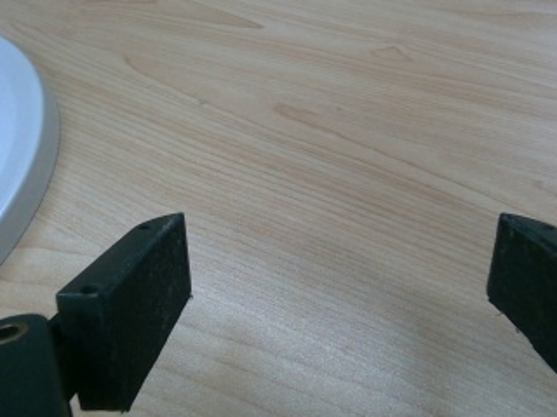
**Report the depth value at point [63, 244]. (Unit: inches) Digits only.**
5.9

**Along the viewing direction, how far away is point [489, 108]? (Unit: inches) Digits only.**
6.6

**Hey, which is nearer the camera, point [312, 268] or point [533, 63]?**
point [312, 268]

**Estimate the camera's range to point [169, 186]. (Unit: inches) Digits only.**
6.3

